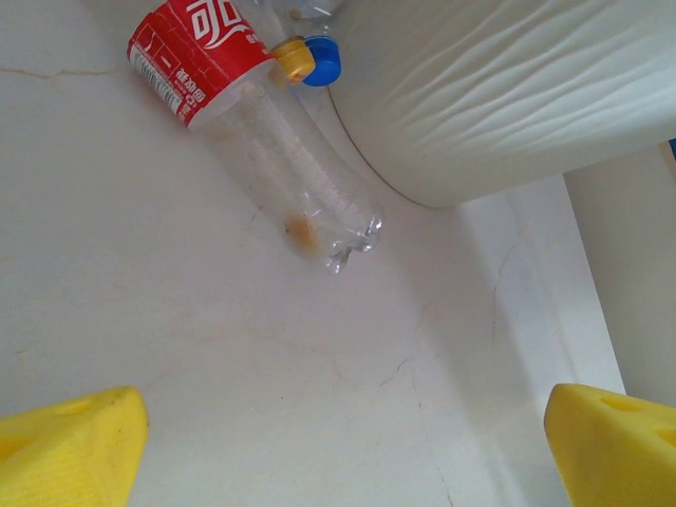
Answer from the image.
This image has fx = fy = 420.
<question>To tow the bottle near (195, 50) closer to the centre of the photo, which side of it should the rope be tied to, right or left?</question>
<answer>right</answer>
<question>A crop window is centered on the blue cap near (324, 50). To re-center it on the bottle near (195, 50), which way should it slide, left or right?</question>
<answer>left</answer>
